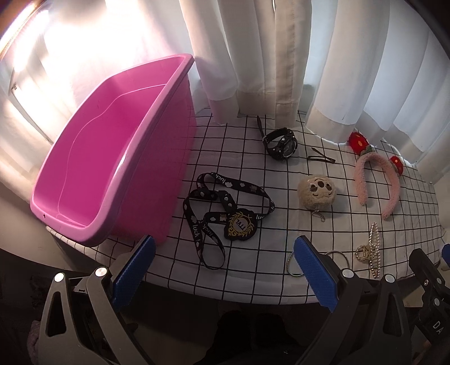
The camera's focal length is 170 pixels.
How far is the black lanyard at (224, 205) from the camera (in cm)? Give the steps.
Physical size: about 14.3 cm
Endpoints: (193, 238), (248, 182)
Size in the image = sqrt((248 - 193)^2 + (238 - 182)^2) = 78 px
Depth = focal length * physical size / size in the image = 170 * 14.3 / 78 = 31.2 cm
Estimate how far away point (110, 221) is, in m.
0.123
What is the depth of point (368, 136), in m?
0.335
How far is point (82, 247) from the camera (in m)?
0.289
